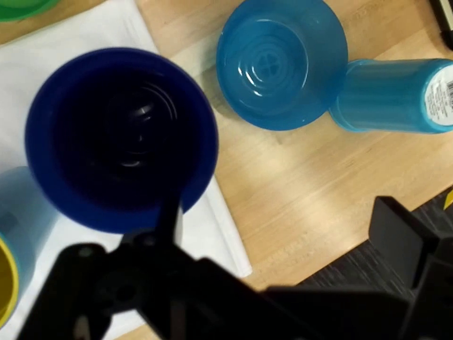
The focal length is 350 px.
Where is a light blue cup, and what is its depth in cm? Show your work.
Location: (406, 96)
Opposite edges: (404, 60), (404, 131)
Size in the image = 131 - 60 = 71 px
Actual size ≈ 5.8 cm
Distance from the camera = focal length · actual size / size in the image = 350 · 5.8 / 71 = 28.6 cm
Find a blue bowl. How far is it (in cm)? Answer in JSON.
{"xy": [283, 43], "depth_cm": 34.2}
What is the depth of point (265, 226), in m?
0.382
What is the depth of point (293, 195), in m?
0.379
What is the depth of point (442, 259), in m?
0.102
